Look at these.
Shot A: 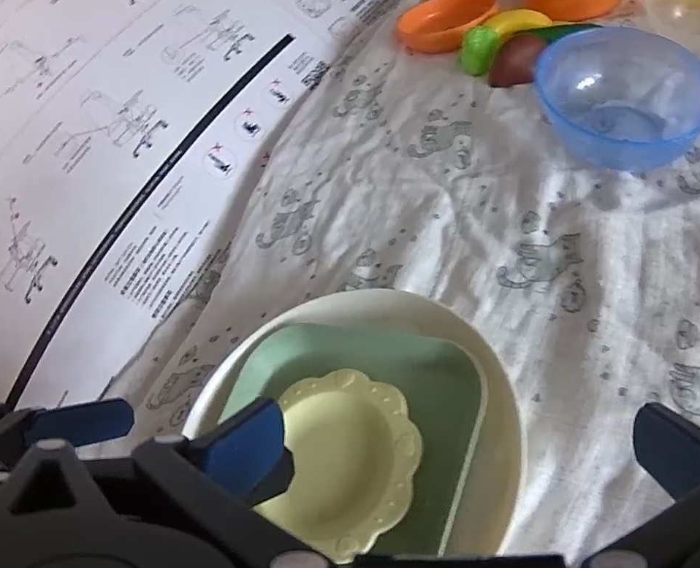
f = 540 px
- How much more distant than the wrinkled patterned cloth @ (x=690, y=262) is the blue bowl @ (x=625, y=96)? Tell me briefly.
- 7.7cm farther.
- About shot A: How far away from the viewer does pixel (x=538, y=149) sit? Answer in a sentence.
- It's roughly 30.6cm from the lens.
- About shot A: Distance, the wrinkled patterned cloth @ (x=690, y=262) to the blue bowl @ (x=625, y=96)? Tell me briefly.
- Just about 13.7cm.
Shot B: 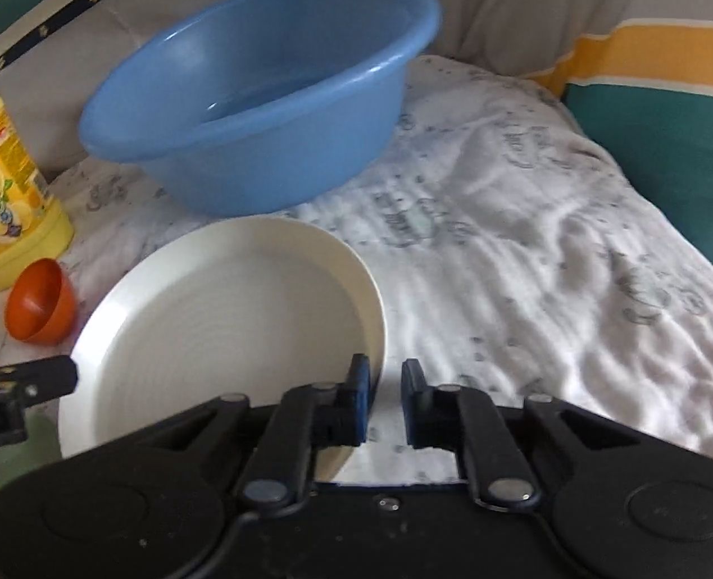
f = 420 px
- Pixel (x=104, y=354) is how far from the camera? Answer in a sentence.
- The depth is 18.4cm.
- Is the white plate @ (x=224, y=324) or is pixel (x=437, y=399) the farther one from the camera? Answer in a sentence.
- The white plate @ (x=224, y=324) is further.
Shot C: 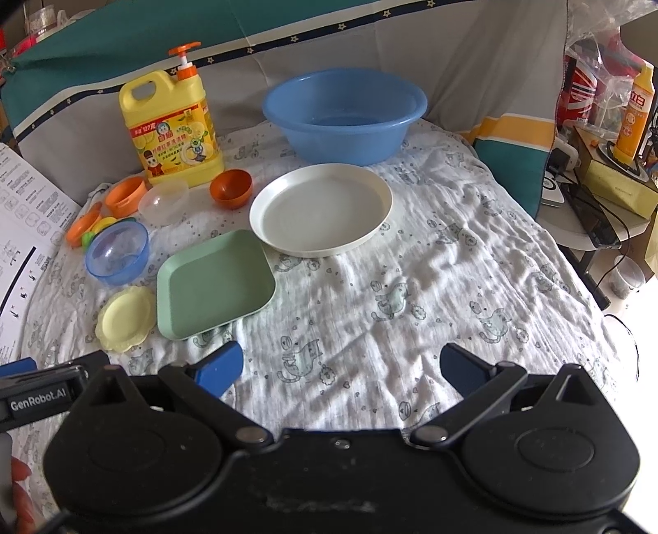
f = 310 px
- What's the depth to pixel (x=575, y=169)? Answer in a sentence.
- I'd estimate 49.6cm.
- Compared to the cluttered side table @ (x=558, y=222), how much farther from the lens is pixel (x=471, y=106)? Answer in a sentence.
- It's 11.1cm deeper.
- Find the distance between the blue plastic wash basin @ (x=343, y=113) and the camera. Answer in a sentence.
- It's 56.1cm away.
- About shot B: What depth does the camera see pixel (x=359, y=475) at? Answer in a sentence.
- I'd estimate 13.8cm.
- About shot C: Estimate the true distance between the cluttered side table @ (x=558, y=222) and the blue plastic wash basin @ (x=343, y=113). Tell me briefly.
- Around 45.7cm, point to point.
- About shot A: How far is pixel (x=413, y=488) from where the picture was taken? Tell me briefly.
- Estimated at 21.5cm.
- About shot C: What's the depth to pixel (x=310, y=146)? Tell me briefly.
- Somewhere near 43.0cm.
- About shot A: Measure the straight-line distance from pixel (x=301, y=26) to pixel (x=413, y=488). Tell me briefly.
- ~48.4cm
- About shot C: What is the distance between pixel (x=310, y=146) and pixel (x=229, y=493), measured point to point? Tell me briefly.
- Straight line: 45.2cm.
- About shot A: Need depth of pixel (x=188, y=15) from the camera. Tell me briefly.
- Looks like 47.6cm.
